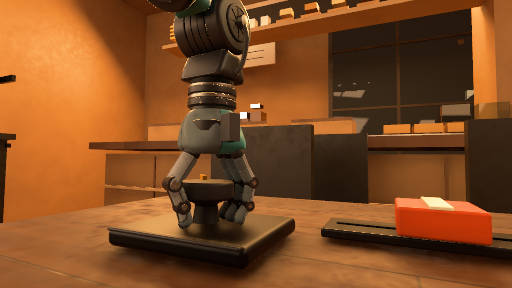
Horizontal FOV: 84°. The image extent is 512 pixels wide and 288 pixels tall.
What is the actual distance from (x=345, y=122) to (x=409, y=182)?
48.0cm

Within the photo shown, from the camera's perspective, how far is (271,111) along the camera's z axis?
3.85 m

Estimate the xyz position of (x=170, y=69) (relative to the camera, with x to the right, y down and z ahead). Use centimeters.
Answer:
(-138.9, -121.1, 462.8)

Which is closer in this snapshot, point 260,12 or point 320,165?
point 320,165

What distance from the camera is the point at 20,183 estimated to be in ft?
10.45

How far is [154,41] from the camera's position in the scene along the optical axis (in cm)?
480.4

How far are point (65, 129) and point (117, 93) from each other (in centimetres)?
97.5

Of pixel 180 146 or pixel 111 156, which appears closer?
pixel 180 146

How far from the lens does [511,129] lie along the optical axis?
0.86 metres

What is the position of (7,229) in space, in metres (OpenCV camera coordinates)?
(-0.366, 0.126, 0.420)

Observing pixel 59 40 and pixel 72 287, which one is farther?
pixel 59 40

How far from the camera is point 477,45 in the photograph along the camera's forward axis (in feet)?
6.96

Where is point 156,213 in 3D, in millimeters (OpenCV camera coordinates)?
(-192, 134, 550)

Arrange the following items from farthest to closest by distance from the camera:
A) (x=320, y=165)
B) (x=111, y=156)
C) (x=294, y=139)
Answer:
(x=111, y=156), (x=320, y=165), (x=294, y=139)

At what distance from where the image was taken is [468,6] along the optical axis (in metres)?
2.02

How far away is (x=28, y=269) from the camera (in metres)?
0.27

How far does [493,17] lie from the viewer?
1.80 meters

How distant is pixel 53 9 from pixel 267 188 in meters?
3.96

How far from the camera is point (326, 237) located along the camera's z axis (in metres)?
0.39

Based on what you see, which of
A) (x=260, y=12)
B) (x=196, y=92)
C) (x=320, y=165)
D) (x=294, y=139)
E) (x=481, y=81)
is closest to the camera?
(x=196, y=92)

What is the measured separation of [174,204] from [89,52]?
445.5 cm

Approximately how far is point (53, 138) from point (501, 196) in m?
4.18

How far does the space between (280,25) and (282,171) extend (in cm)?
166.0
